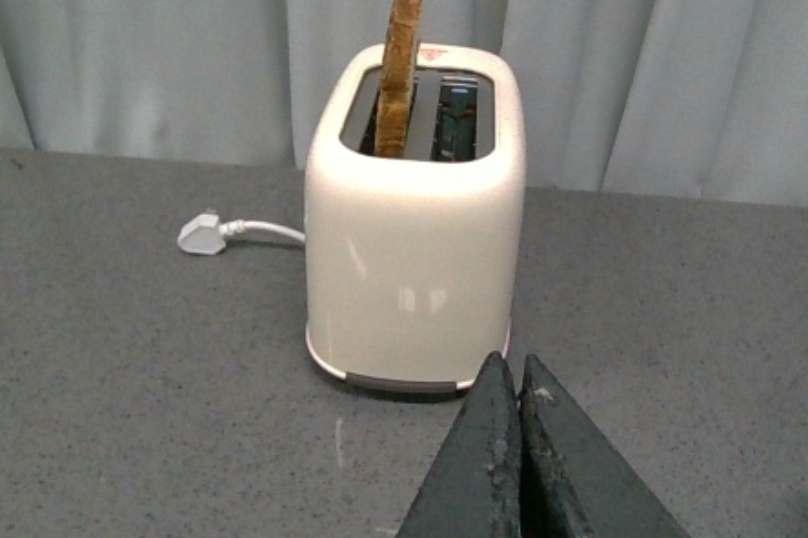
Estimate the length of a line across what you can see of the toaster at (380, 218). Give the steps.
Physical span ≈ 12.3 cm
Opposite edges: (304, 218), (521, 218)
Span in the image = 521 − 304 = 217 px
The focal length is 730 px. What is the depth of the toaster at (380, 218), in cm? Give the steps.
Depth = focal length × physical span / span in the image = 730 × 12.3 / 217 = 41.4 cm
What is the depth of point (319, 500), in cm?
40.1
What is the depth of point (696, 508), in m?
0.41
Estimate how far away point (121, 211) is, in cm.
64.7
